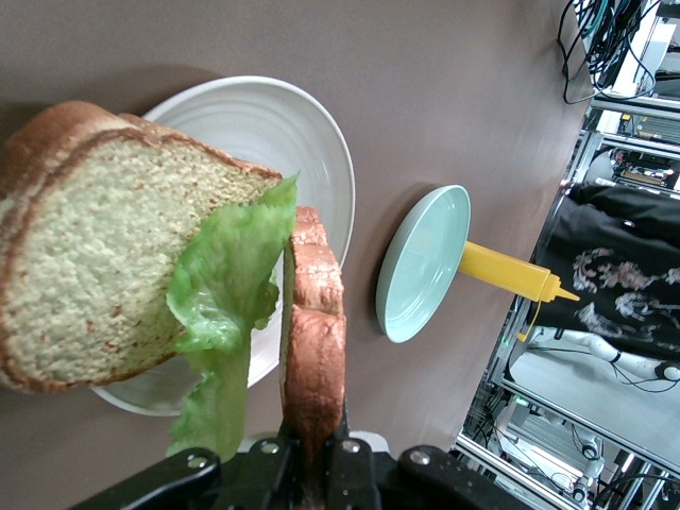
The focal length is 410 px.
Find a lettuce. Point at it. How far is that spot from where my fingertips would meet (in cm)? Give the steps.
Where the fingertips would meet: at (317, 415), depth ≈ 16.4 cm
Lettuce: at (223, 292), depth ≈ 16.8 cm
Forward = object depth - fingertip depth = 16.8 - 16.4 = 0.4 cm
Right of the fingertips ≈ -3.9 cm
Down from the fingertips ≈ -4.9 cm
Total distance = √(forward² + right² + down²) = √(0.4² + (-3.9)² + (-4.9)²) = 6.3 cm
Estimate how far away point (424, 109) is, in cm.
39.3
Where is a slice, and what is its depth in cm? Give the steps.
Pixel: (107, 193)
Edge pixels: (48, 390), (157, 125)
Apparent size = √((157 - 48)² + (390 - 125)²) = 287 px
Physical size ≈ 10.2 cm
Depth = focal length · physical size / apparent size = 410 · 10.2 / 287 = 14.6 cm
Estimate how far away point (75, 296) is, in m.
0.14
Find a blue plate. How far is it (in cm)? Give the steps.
Pixel: (426, 249)
Edge pixels: (388, 337), (454, 185)
Apparent size = √((454 - 388)² + (337 - 185)²) = 166 px
Physical size ≈ 19.0 cm
Depth = focal length · physical size / apparent size = 410 · 19.0 / 166 = 46.9 cm
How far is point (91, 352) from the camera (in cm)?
15.6
